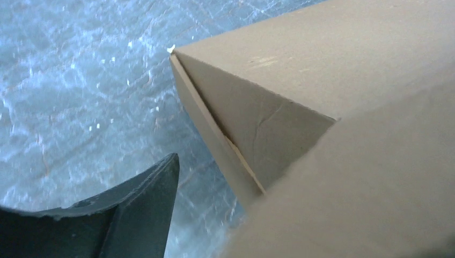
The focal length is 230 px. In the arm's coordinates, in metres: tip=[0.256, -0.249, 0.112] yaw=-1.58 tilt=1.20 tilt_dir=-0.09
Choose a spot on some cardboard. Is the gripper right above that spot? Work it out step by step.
Cardboard: at (286, 73)
Spot straight below the gripper: (209, 175)
Gap right in the image ≈ 0.018 m
Gap up in the image ≈ 0.031 m
Image right, in the arm's axes = (cos(yaw), sin(yaw)) = (cos(-1.58), sin(-1.58)) = (-0.009, -1.000)
Image up, in the arm's axes = (-sin(yaw), cos(yaw)) = (1.000, -0.009)
Move = gap right × image right + gap up × image up = 0.018 × (-0.009, -1.000) + 0.031 × (1.000, -0.009) = (0.031, -0.018) m
Target = tip + move = (0.256, -0.249) + (0.031, -0.018) = (0.287, -0.267) m
Distance to move = √(0.031² + (-0.018)²) = 0.036 m
Lined up (within 0.02 m)? 0.036 ≥ 0.02, so no
